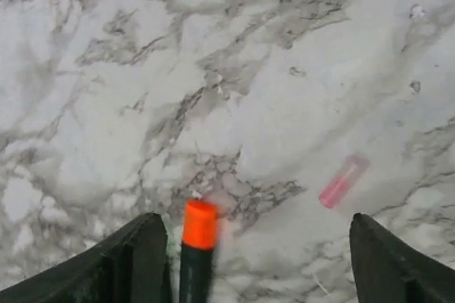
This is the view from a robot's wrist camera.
Q: Suppose the robot picks up the orange cap @ (200,215), then the pale pink pen @ (355,165). Which way does its hand move between the picks, left or right?
A: Right
Q: If we cropped this photo down to only its left half, would the pale pink pen @ (355,165) still be in it?
A: No
